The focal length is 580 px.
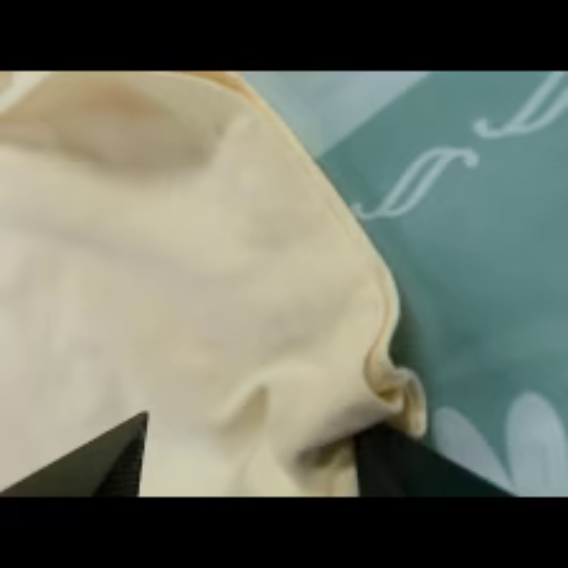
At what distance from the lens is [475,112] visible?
133 mm

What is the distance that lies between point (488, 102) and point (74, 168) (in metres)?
0.130

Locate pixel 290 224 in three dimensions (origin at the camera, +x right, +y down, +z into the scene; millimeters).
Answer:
(12, -26, 163)

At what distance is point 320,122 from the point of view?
15.1 centimetres

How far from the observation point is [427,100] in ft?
0.450

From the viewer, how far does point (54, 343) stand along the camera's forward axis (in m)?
0.222

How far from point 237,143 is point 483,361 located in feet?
0.293

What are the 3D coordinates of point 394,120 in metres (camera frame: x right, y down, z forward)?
(0.036, -0.048, 0.142)

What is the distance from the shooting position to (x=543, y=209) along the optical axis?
0.430ft

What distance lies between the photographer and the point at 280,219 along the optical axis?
164 mm

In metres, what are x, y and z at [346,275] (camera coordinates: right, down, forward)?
(0.027, -0.011, 0.157)

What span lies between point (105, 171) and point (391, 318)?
0.105 m

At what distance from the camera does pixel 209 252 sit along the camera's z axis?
17.5 centimetres

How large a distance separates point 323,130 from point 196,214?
4.7cm

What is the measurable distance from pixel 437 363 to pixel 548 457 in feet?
0.111

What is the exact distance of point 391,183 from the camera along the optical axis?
0.147 m

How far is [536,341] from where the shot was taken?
0.454ft

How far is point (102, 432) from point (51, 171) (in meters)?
0.097

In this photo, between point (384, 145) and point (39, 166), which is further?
point (39, 166)

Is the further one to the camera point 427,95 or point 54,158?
point 54,158
